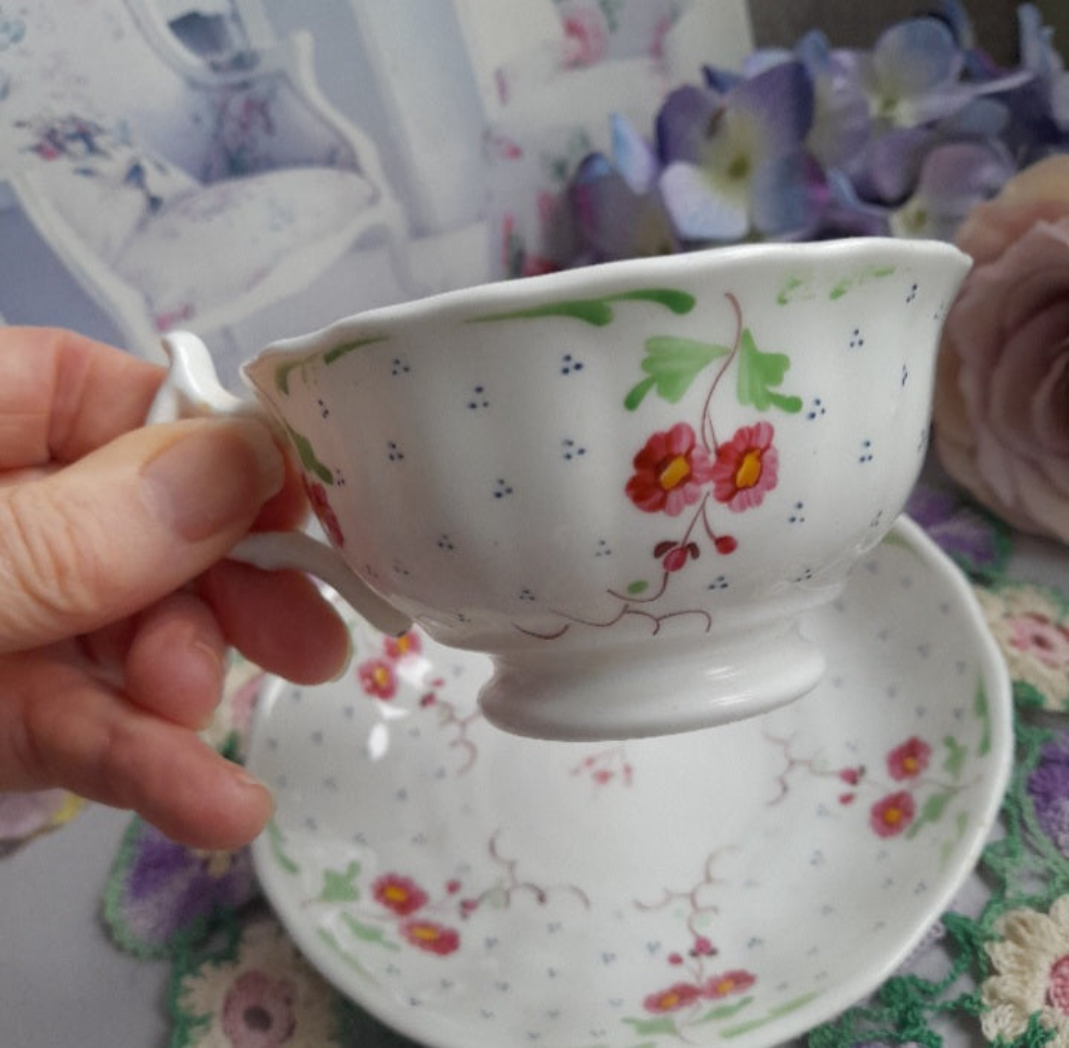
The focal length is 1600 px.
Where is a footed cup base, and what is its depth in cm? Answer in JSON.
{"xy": [646, 686], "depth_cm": 22.7}
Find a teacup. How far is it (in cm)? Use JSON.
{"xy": [612, 469], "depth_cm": 19.8}
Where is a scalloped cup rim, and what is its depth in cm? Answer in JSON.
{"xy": [597, 284], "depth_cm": 18.7}
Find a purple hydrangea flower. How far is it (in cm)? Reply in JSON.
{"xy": [740, 158], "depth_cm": 36.1}
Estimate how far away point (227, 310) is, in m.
0.354
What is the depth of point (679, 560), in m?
0.206
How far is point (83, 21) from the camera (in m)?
0.320
